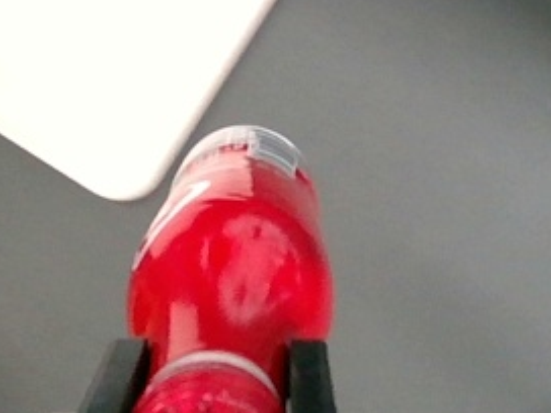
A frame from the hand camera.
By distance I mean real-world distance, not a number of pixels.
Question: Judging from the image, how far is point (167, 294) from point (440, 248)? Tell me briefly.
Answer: Roughly 45.9 centimeters.

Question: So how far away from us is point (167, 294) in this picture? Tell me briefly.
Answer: 15.5 centimeters or so.

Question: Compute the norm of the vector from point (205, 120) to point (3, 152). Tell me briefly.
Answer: Around 15.3 centimeters, point to point.

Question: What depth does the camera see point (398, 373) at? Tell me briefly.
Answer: Looks like 61.4 centimeters.

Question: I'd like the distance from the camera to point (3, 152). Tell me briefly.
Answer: Somewhere near 57.4 centimeters.

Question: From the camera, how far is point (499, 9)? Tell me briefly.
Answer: Point (499, 9) sits about 54.9 centimeters away.

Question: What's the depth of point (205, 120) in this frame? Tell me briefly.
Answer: It's about 56.8 centimeters away.

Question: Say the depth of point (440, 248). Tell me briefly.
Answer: It's about 59.1 centimeters away.

